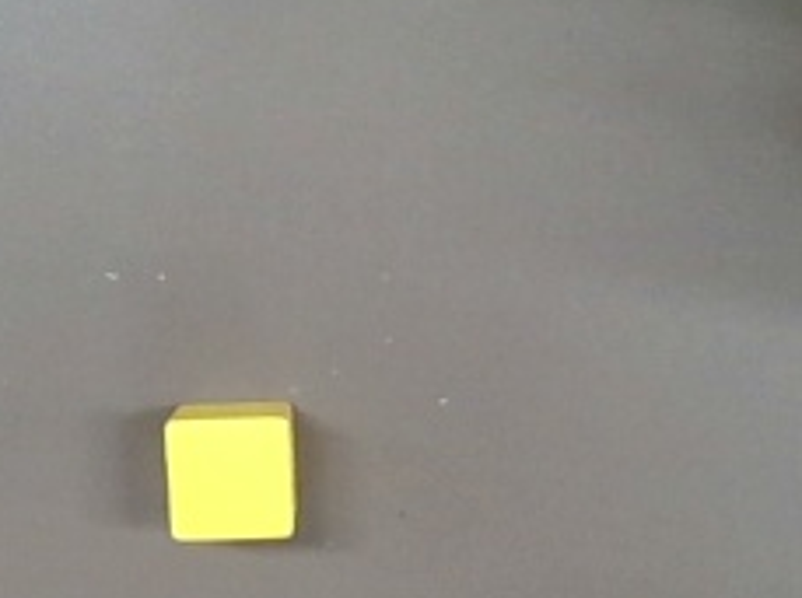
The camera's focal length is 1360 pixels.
**Question:** Please report the distance between the lens and the block located at (x=225, y=473). In mm, please.
**Answer:** Measured from the camera, the block located at (x=225, y=473) is 543 millimeters away.

**Question:** Find the true width of the block located at (x=225, y=473). In mm, please.
**Answer:** The block located at (x=225, y=473) is approximately 55 millimeters in width.

